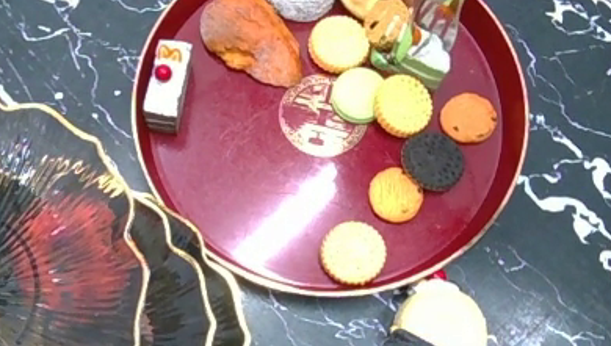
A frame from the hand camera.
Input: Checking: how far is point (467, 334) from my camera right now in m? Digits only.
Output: 0.484
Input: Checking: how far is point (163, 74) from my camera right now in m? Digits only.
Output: 0.511
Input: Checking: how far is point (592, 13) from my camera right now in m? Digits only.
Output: 0.624
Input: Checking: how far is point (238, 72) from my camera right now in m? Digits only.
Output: 0.567
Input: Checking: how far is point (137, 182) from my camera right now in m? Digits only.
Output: 0.530
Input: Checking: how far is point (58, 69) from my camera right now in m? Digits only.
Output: 0.557
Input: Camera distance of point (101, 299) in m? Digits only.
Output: 0.255
